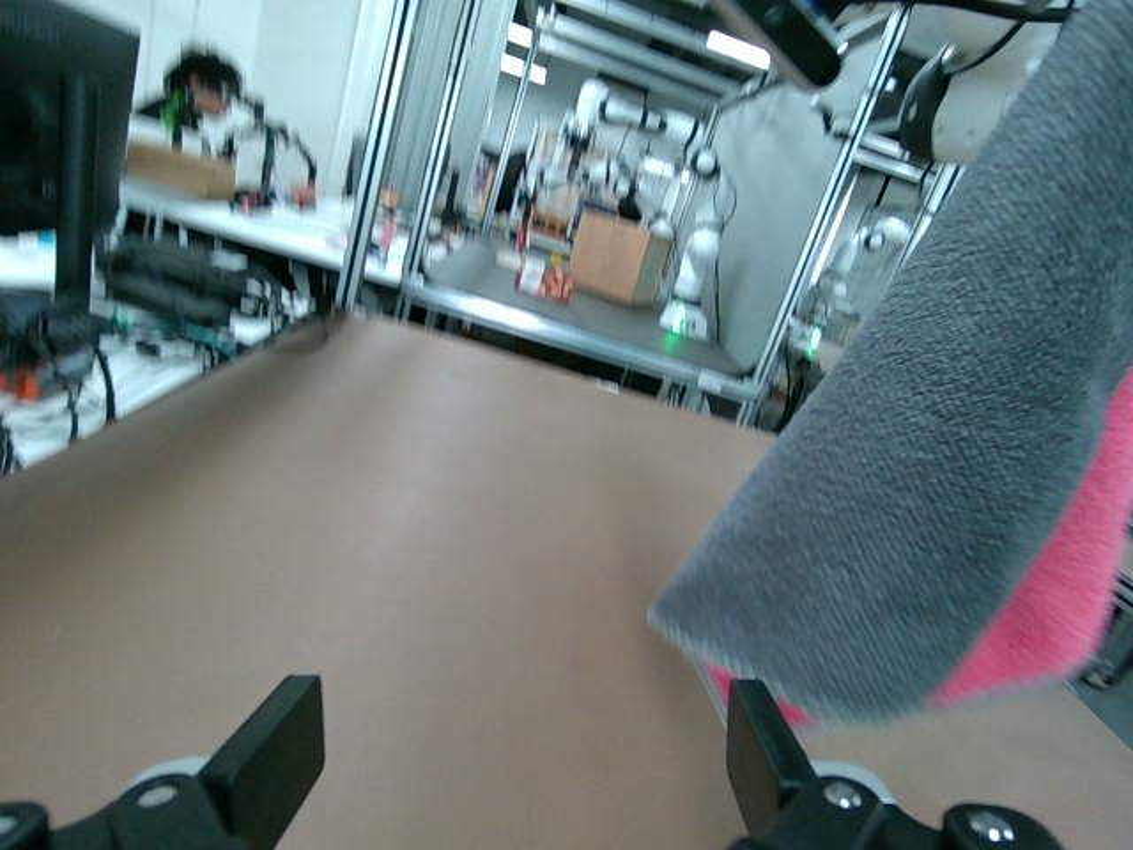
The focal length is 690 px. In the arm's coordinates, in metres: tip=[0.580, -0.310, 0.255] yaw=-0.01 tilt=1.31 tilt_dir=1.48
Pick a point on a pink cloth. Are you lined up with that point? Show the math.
Pink cloth: pixel (1048, 629)
Spot straight below the gripper: below the image
Offset right in the image ~ 0.147 m
Offset up in the image ~ 0.034 m
Image right, in the arm's axes = (cos(yaw), sin(yaw)) = (cos(-0.01), sin(-0.01)) = (1.000, -0.010)
Image up, in the arm's axes = (-sin(yaw), cos(yaw)) = (0.010, 1.000)
Move = offset right * image right + offset up * image up = 0.147 * (1.000, -0.010) + 0.034 * (0.010, 1.000) = (0.147, 0.033) m
Goal = tip + move = (0.580, -0.310) + (0.147, 0.033) = (0.727, -0.277) m
Distance to move = sqrt(0.147**2 + 0.033**2) = 0.151 m
Lined up (within 0.02 m)? 0.151 >= 0.02, so no
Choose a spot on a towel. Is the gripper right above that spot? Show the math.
Towel: pixel (910, 532)
Spot straight below the gripper: below the image
Offset right in the image ~ 0.092 m
Offset up in the image ~ 0.033 m
Image right, in the arm's axes = (cos(yaw), sin(yaw)) = (cos(-0.01), sin(-0.01)) = (1.000, -0.010)
Image up, in the arm's axes = (-sin(yaw), cos(yaw)) = (0.010, 1.000)
Move = offset right * image right + offset up * image up = 0.092 * (1.000, -0.010) + 0.033 * (0.010, 1.000) = (0.092, 0.032) m
Goal = tip + move = (0.580, -0.310) + (0.092, 0.032) = (0.672, -0.278) m
Distance to move = sqrt(0.092**2 + 0.032**2) = 0.097 m
Lined up (within 0.02 m)? 0.097 >= 0.02, so no
